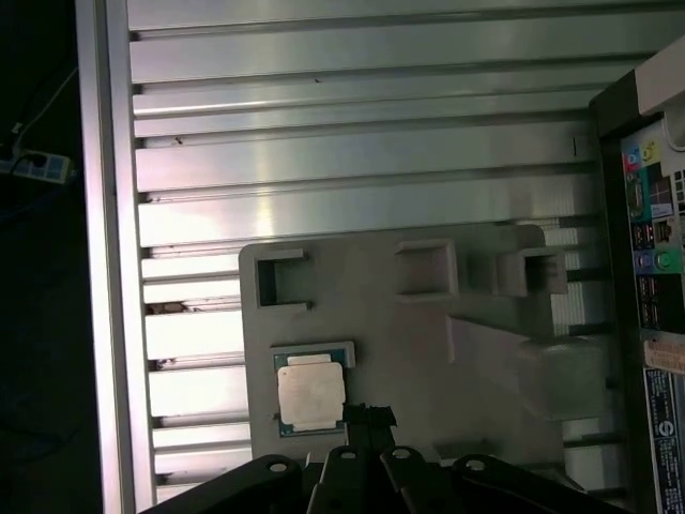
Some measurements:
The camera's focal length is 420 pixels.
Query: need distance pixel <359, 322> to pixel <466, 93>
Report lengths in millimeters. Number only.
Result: 185
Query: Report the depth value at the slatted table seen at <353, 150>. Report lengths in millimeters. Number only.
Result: 306
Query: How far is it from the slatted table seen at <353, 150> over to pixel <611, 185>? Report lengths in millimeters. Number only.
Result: 182
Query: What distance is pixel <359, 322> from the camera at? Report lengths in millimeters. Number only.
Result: 295
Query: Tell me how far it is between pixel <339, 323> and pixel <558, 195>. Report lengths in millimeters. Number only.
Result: 185
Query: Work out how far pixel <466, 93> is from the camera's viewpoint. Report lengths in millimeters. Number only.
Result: 311
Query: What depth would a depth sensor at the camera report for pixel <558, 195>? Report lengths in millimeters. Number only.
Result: 309
